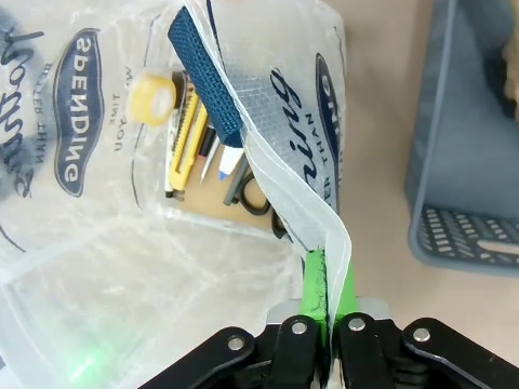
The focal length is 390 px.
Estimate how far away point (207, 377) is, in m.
0.079
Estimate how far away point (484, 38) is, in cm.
34.1
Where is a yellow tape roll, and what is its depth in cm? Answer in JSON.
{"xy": [150, 96], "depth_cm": 33.9}
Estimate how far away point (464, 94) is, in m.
0.352
